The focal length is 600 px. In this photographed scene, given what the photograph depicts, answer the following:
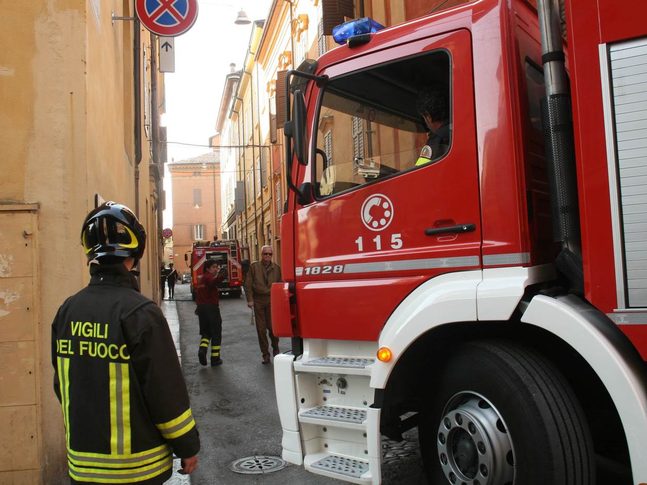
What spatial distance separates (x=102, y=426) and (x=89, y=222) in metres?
0.81

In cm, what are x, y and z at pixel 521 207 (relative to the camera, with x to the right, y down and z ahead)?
(98, -18, 295)

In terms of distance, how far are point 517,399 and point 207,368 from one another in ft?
23.4

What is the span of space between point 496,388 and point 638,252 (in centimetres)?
89

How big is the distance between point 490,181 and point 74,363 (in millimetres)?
2087

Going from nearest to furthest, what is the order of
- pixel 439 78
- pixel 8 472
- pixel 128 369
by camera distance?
pixel 128 369, pixel 439 78, pixel 8 472

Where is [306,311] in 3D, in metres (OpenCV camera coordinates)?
(-0.11, 0.45, 3.86)

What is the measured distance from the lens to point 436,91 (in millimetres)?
3399

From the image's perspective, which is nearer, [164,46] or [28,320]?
[28,320]

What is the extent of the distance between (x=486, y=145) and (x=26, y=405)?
384 cm

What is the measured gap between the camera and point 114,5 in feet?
24.6

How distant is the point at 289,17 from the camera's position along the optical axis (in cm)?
2210

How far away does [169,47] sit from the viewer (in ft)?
52.3

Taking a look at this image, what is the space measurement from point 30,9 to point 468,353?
171 inches

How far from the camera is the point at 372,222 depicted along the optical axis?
352 cm

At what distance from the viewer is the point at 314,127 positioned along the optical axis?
3.87 metres

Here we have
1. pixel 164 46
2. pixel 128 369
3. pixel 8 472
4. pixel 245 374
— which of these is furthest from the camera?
pixel 164 46

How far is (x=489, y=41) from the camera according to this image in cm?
309

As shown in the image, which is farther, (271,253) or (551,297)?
(271,253)

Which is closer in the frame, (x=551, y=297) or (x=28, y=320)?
(x=551, y=297)

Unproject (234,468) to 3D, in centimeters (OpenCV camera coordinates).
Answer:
(-70, 180, 475)

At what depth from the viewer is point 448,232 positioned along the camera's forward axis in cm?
315

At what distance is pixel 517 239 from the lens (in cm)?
293
